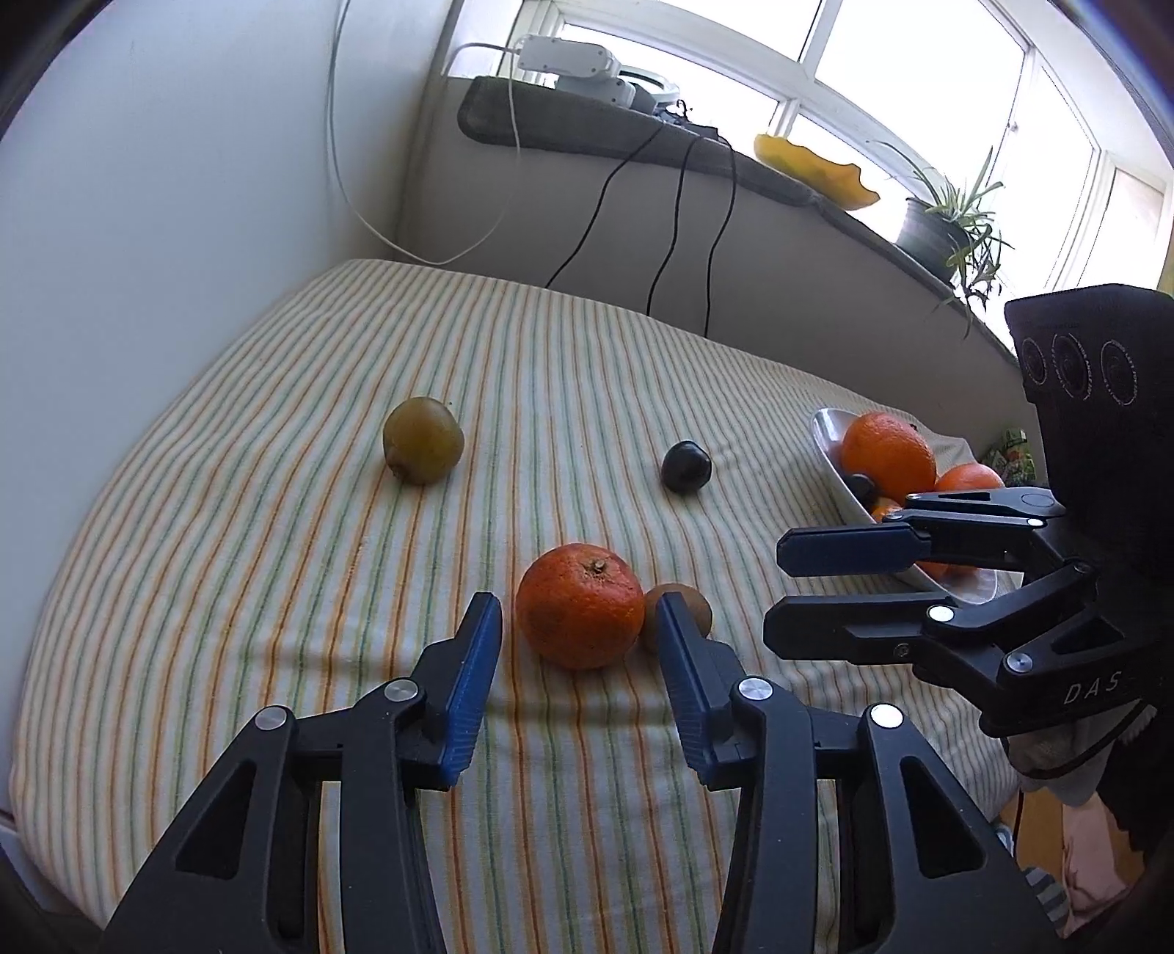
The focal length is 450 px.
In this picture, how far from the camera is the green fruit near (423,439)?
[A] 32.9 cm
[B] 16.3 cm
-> B
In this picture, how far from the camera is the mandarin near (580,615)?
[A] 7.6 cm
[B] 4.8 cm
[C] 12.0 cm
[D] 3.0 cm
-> C
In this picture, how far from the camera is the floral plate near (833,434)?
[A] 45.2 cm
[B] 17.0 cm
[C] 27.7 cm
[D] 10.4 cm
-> C
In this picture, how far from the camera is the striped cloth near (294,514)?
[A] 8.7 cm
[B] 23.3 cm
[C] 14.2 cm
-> C
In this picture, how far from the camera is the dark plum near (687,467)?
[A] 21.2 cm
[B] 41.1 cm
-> A
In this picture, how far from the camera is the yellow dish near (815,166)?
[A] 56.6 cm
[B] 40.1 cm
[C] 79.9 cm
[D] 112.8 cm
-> B
